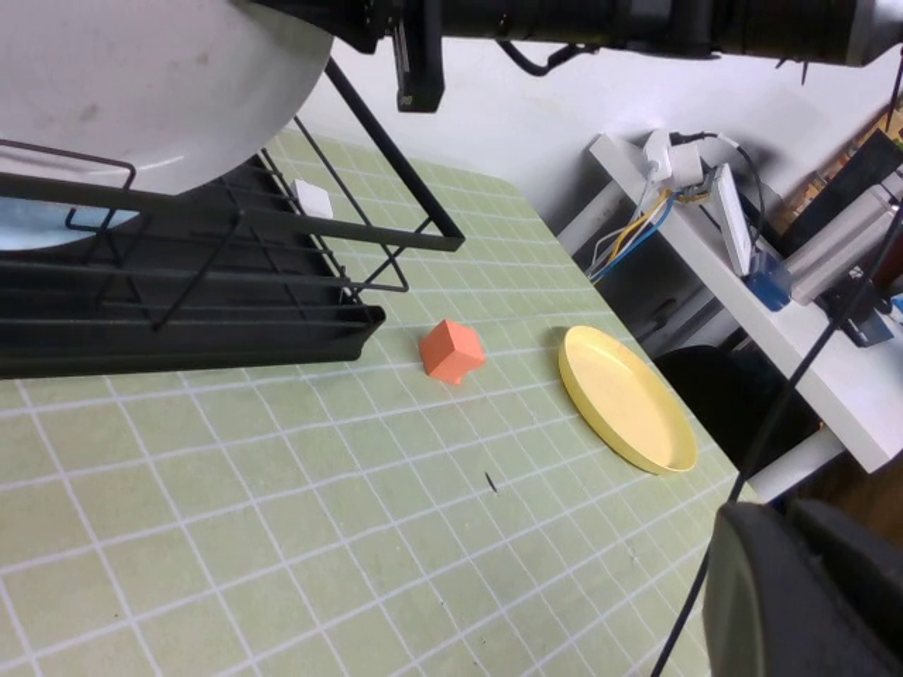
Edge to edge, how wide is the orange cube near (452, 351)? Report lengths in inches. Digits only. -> 2.2
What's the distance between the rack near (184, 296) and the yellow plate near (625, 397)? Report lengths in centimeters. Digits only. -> 59.0
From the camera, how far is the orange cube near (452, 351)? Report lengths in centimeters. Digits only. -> 70.2
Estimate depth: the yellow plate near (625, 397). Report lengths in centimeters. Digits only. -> 94.9
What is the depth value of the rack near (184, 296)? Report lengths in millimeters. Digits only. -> 479
